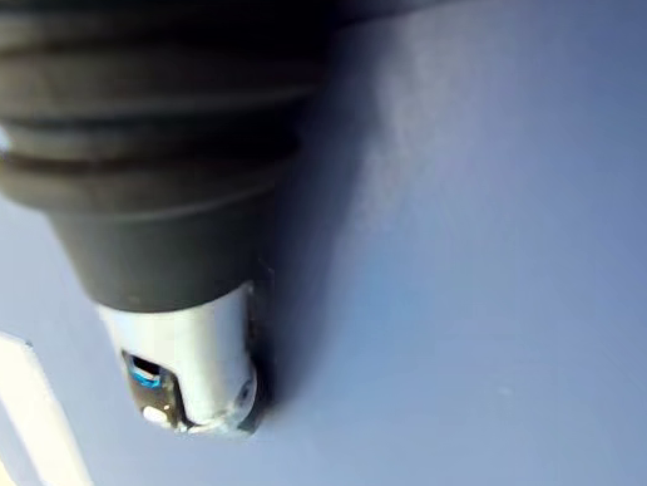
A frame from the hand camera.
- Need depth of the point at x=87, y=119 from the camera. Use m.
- Roughly 0.115 meters.
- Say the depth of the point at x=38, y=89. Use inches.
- Roughly 4.4 inches.
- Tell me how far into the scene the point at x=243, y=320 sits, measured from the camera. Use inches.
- Roughly 7.0 inches.
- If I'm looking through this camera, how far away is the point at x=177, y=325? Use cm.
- Roughly 16.5 centimeters.
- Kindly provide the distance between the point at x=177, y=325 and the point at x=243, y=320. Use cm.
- Roughly 2.8 centimeters.
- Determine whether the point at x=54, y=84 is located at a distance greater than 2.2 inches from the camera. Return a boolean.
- True
